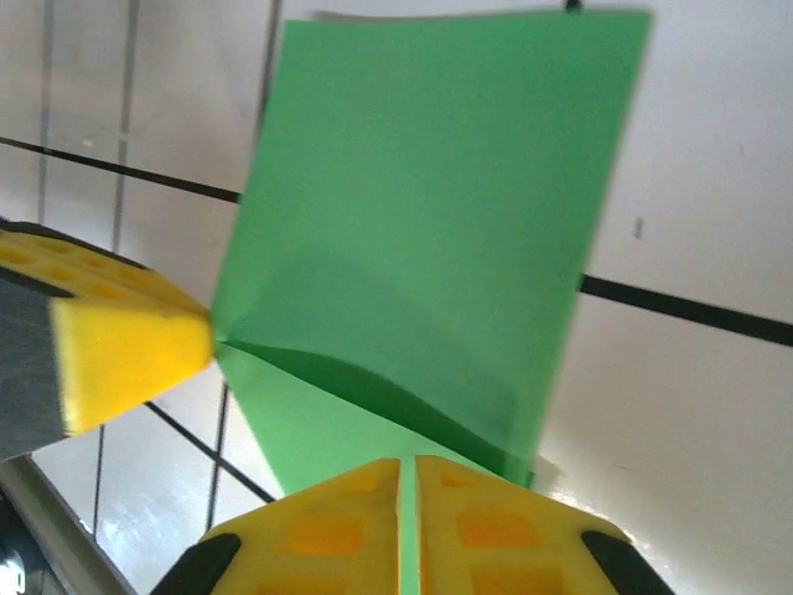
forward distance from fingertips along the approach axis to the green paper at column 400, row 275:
54 mm
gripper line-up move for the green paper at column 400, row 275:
1 mm left, then 20 mm up
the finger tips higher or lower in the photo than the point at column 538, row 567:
higher
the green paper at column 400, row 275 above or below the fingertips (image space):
above
